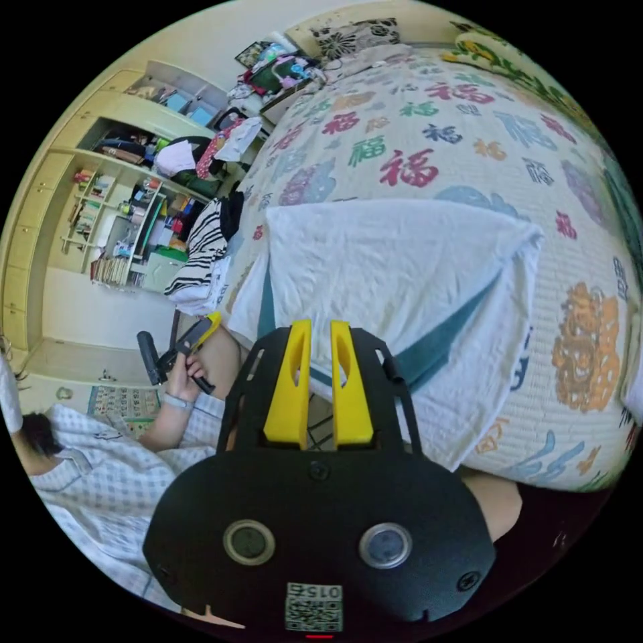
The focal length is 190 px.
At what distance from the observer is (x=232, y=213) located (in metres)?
0.529

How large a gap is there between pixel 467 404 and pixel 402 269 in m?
0.187

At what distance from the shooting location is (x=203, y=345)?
0.423 metres

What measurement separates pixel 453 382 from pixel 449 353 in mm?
33

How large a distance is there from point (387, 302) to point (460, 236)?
0.449ft

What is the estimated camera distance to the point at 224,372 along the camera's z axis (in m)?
0.417

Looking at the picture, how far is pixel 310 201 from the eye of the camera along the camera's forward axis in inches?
13.90

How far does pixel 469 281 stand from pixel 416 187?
6.76 inches

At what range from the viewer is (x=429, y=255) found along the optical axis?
21.6cm

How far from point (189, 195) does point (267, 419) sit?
90.87 inches

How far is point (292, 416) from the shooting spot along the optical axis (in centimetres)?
6.4

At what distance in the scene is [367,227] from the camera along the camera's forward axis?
0.272 metres

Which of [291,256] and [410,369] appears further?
[291,256]

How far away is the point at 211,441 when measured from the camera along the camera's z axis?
28.7 cm

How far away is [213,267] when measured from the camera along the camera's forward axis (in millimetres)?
481

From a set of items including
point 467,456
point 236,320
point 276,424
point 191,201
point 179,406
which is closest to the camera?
point 276,424

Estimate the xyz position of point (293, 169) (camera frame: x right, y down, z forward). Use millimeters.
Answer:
(-85, -440, 417)

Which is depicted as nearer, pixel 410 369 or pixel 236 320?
pixel 410 369

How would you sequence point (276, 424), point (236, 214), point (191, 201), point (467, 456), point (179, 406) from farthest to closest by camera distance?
1. point (191, 201)
2. point (236, 214)
3. point (179, 406)
4. point (467, 456)
5. point (276, 424)

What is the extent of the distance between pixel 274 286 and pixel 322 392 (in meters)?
0.230

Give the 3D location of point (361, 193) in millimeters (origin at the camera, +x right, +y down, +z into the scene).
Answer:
(67, -240, 285)

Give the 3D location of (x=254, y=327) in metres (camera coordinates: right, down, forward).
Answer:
(-0.152, 0.000, 0.393)

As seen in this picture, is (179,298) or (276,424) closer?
(276,424)
